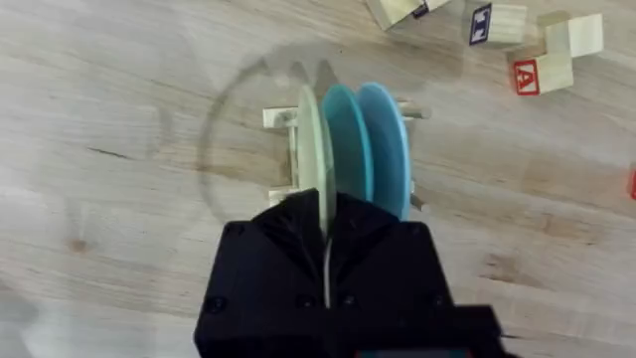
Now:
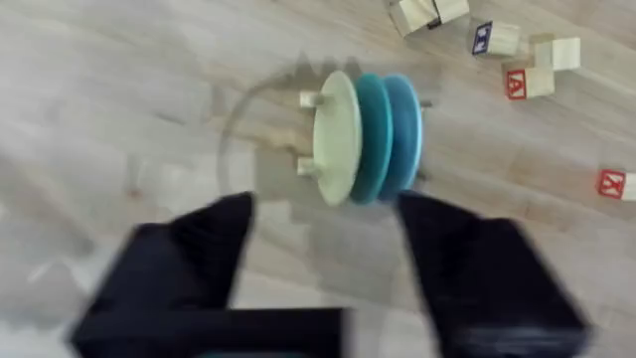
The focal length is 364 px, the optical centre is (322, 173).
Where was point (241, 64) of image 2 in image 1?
[190, 81]
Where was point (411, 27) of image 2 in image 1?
[392, 18]
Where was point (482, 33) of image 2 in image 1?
[480, 18]
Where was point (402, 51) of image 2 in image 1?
[385, 47]
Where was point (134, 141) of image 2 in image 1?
[71, 184]
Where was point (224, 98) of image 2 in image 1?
[173, 124]
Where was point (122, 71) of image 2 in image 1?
[45, 101]
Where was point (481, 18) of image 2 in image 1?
[477, 1]
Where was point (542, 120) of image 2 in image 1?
[559, 117]
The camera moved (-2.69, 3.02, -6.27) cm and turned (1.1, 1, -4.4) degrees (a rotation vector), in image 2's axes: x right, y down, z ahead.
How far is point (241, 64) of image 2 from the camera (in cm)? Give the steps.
Same point in image 1: (190, 81)
Lens distortion: small
With the camera's turn undone = (190, 81) rotated by (-1.1, -1, 4.4) degrees = (191, 78)
Disparity in x = 191 − 241 = -50 px
Pixels from centre = 191 − 322 = -131 px
Depth = (focal length × move right − pixels from centre × move ahead) / disparity = (364 × (-2.69) − (-131) × (-6.27)) / (-50) = (-979.16 − 821.37) / (-50) = -1800.53 / (-50) = 36.0 cm
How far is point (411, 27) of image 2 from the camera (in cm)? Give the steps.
Same point in image 1: (392, 18)
Lens distortion: small
With the camera's turn undone = (392, 18) rotated by (-1.1, -1, 4.4) degrees = (396, 32)
Disparity in x = 396 − 411 = -15 px
Pixels from centre = 396 − 322 = 74 px
Depth = (focal length × move right − pixels from centre × move ahead) / disparity = (364 × (-2.69) − 74 × (-6.27)) / (-15) = (-979.16 − (-463.98)) / (-15) = -515.18 / (-15) = 34.3 cm
